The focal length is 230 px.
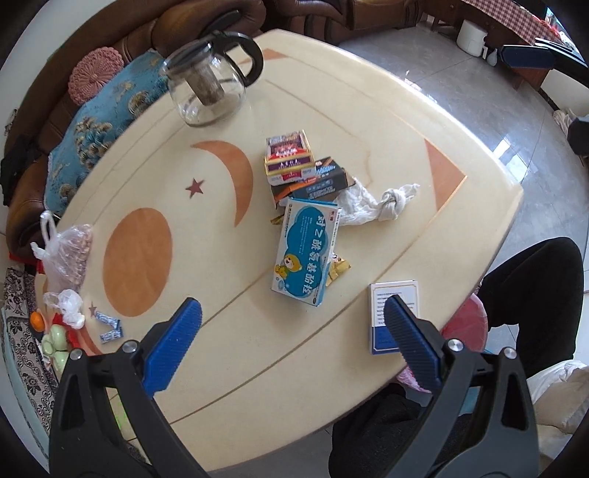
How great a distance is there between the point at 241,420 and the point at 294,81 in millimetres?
605

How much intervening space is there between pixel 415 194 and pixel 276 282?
215mm

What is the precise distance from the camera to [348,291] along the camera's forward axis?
269 mm

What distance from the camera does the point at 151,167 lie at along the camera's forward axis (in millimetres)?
380

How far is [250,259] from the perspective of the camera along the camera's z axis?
298mm

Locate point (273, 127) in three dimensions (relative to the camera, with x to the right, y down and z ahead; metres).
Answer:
(-0.036, -0.186, 0.354)

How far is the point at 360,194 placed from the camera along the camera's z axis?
0.941ft

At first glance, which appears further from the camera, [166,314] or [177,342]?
[166,314]

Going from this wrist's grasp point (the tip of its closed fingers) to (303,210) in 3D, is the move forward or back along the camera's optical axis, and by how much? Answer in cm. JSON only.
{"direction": "forward", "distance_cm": 11.1}

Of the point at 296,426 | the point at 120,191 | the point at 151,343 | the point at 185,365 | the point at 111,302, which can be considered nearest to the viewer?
the point at 151,343

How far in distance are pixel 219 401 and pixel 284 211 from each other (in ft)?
0.941

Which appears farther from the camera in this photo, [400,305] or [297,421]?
[297,421]

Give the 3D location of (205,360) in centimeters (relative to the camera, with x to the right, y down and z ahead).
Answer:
(-12.6, 17.5, 26.9)

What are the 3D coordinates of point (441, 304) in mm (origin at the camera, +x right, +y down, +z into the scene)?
(194, 90, 245)

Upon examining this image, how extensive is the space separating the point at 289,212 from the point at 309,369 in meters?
0.195

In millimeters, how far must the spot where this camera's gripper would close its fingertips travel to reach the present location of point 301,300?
125

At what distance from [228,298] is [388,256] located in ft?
0.719

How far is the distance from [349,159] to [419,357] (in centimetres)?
29.8

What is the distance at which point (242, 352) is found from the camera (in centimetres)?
26.6

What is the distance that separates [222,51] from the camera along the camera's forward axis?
0.274 metres

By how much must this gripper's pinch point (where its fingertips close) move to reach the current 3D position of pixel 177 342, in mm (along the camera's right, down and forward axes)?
(-51, 12, -49)

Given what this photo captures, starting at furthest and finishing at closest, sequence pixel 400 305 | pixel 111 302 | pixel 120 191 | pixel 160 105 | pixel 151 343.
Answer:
pixel 160 105 > pixel 120 191 > pixel 111 302 > pixel 400 305 > pixel 151 343

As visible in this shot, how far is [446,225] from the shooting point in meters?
0.270

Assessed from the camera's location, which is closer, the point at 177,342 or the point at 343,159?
the point at 177,342

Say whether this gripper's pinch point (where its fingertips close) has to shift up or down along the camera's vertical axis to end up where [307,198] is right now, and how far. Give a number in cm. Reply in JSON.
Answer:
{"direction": "up", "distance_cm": 8.1}

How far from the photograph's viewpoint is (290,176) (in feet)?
0.872

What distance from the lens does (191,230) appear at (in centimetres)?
32.4
